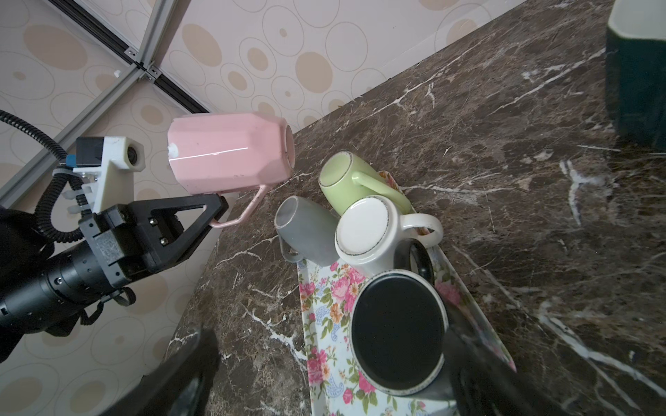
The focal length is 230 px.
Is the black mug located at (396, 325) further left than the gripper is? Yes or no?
No
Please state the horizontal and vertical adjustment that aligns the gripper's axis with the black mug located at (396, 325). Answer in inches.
Right 1.9 inches; down 2.5 inches
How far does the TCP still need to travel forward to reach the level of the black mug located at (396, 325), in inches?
2.1 inches
